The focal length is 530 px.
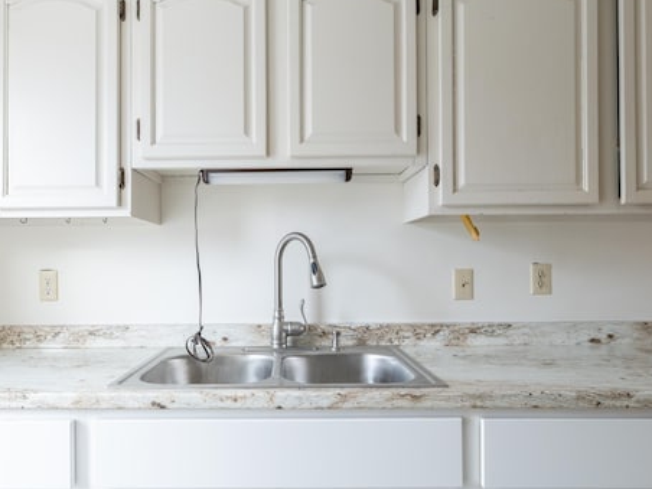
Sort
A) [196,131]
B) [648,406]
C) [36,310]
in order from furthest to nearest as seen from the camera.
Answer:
1. [36,310]
2. [196,131]
3. [648,406]

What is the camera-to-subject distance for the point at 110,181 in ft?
5.02

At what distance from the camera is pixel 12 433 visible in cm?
120

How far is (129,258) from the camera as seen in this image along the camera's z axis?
1848 millimetres

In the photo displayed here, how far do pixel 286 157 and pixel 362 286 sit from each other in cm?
57

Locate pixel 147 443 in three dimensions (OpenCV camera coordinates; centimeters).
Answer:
(-41, 46, 119)

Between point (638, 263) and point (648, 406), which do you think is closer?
point (648, 406)

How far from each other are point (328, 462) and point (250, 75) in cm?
106

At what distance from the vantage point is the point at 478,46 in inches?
59.8

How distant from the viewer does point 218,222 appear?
186cm

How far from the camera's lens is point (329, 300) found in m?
1.86

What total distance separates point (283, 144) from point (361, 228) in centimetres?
47

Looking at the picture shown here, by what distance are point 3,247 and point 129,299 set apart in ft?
1.57

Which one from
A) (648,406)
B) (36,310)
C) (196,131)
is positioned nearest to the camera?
(648,406)

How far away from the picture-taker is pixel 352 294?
1.85m

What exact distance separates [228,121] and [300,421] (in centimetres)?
85

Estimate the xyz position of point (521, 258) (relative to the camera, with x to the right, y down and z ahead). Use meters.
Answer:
(0.68, 0.05, 1.86)

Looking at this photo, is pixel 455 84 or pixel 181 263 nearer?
pixel 455 84

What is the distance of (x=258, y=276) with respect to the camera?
186 cm

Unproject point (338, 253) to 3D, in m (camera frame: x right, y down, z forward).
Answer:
(0.04, 0.03, 1.86)

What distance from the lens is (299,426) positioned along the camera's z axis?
119cm

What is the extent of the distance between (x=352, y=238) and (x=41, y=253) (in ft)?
3.59
